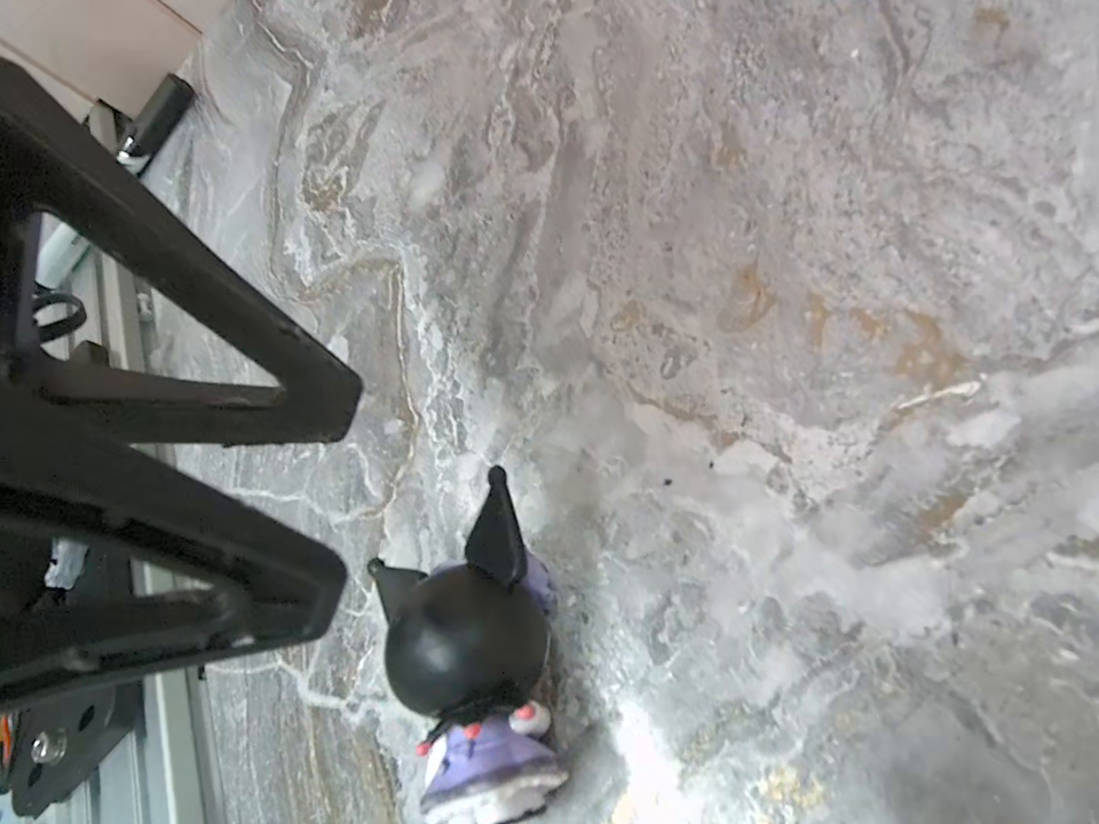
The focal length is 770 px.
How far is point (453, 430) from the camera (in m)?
0.221
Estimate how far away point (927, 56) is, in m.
0.169
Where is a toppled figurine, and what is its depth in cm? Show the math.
Pixel: (469, 616)
Opposite edges: (388, 674), (547, 634)
Span in the image = √((547 - 388)² + (674 - 634)²) = 164 px
True span ≈ 3.3 cm
Distance from the camera = focal length × true span / span in the image = 770 × 3.3 / 164 = 15.5 cm
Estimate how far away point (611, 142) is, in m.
0.217
